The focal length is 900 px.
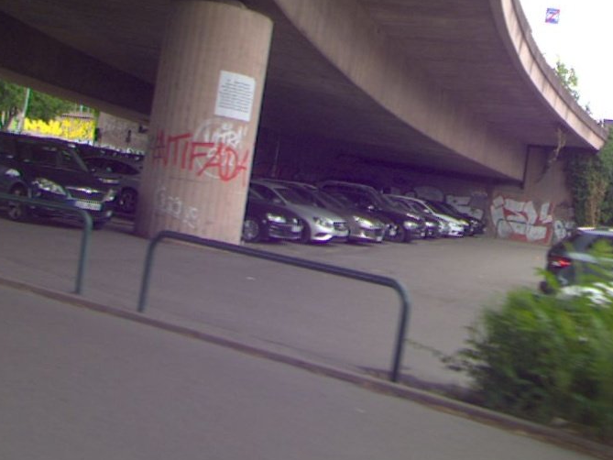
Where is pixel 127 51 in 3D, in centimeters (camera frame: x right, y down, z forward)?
(-536, -530, 2871)

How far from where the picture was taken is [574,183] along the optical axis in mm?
47454

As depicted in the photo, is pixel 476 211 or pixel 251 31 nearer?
pixel 251 31

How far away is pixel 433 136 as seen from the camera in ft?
114

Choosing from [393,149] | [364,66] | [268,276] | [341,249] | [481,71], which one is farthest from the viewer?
[393,149]

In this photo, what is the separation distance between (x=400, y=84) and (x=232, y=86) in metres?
14.0

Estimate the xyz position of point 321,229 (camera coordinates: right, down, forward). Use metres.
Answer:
(0.44, -0.03, 23.96)

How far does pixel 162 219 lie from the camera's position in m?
17.2

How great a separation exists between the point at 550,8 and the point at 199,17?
2093cm

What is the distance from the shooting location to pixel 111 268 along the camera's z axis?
12.5 metres

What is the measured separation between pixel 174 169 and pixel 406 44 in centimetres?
1335

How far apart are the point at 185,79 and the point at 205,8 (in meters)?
1.30

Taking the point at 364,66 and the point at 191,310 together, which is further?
the point at 364,66

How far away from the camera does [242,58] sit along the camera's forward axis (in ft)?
56.4

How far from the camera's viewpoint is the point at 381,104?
2843 cm

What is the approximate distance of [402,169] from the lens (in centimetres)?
5194

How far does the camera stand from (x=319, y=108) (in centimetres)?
3225

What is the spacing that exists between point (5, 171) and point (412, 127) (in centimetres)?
1795

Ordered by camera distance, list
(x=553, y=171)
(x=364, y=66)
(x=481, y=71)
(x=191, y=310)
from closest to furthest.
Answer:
1. (x=191, y=310)
2. (x=364, y=66)
3. (x=481, y=71)
4. (x=553, y=171)

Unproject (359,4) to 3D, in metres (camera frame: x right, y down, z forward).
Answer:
(1.48, -5.98, 24.58)

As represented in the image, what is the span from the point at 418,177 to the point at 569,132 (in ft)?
39.2

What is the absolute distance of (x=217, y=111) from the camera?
17.1 m

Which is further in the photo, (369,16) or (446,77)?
(446,77)
